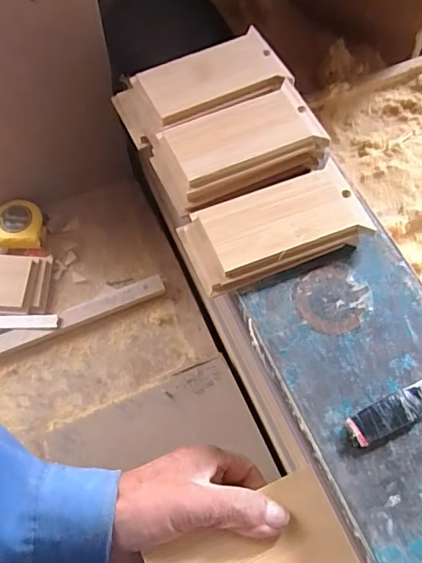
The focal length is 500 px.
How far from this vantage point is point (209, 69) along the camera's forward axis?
1.431ft

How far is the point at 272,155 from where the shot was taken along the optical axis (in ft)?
1.297

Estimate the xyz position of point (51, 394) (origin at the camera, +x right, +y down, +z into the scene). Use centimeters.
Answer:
(-15.7, 11.2, 48.5)

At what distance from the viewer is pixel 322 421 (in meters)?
0.318

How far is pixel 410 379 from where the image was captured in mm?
330

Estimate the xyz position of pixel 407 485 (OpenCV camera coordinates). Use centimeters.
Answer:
(12.3, 12.7, 29.9)

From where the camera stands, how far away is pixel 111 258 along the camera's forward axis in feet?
1.839

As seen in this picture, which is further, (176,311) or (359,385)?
(176,311)

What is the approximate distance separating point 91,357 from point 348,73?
1.691 ft

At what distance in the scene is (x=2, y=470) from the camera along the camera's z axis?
0.313 m

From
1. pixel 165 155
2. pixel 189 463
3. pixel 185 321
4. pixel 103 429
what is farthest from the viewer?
pixel 185 321

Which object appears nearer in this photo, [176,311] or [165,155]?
[165,155]

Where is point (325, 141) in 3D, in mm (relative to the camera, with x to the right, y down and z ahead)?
(91, -110, 399)

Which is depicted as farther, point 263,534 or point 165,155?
point 165,155

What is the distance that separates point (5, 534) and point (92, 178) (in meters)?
0.393

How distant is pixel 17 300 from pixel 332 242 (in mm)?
323

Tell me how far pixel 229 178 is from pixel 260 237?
59 millimetres

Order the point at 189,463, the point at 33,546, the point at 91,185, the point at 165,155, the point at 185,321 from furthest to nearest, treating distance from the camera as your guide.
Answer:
the point at 91,185, the point at 185,321, the point at 165,155, the point at 189,463, the point at 33,546

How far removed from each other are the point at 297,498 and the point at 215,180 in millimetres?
239

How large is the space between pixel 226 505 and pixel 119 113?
13.30 inches

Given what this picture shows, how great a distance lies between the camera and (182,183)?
390 mm

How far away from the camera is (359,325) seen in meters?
0.351

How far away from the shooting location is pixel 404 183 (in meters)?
0.557
